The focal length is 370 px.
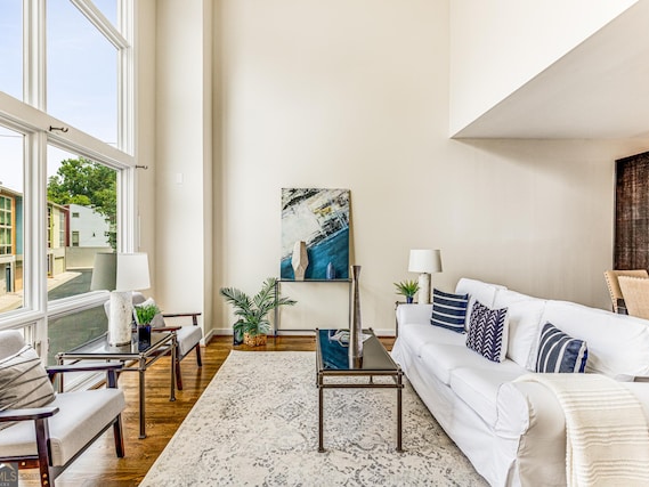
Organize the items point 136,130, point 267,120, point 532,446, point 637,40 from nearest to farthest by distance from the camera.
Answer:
1. point 532,446
2. point 637,40
3. point 136,130
4. point 267,120

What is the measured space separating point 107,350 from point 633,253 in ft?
19.5

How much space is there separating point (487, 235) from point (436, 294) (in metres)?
1.91

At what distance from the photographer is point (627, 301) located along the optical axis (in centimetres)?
380

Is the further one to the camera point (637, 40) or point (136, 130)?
point (136, 130)

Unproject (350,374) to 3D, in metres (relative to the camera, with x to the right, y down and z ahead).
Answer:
(0.16, 0.81, 2.33)

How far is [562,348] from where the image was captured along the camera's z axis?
6.88ft

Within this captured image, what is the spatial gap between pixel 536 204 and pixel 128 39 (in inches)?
214

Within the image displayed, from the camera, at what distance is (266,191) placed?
4.99 m

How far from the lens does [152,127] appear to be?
4.47 meters

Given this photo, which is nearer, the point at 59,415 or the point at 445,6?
the point at 59,415

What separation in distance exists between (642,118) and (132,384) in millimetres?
5939

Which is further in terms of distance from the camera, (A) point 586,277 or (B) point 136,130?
(A) point 586,277

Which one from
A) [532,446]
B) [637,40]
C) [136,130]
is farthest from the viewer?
[136,130]

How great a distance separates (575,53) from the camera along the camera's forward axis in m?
2.79

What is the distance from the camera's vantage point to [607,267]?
17.0 feet

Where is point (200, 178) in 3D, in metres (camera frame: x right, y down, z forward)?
(-1.53, -0.80, 4.54)

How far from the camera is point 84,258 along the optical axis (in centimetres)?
334

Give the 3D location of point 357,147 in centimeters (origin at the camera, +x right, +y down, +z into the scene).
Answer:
(44, -129, 505)

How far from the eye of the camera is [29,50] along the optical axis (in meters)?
2.62

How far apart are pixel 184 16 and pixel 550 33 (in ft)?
13.0

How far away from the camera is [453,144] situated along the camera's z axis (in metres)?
5.14

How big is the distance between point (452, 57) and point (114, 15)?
4.08 meters
